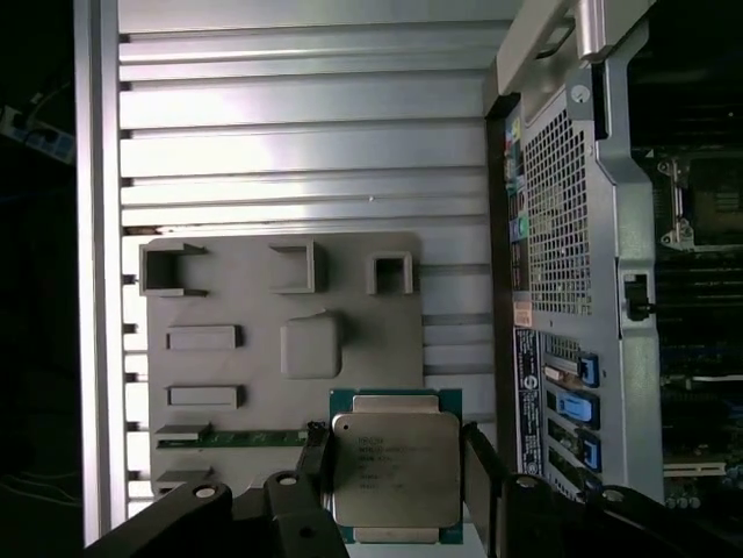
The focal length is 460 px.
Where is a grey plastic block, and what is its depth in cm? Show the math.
Pixel: (184, 337)
Endpoints: (166, 338), (240, 338)
Size in pixels = 240 - 166 = 74 px
Physical size ≈ 5.8 cm
Distance = focal length × physical size / size in pixels = 460 × 5.8 / 74 = 36.1 cm
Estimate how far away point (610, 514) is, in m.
0.099
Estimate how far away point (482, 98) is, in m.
0.365
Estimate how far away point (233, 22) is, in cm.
37.4
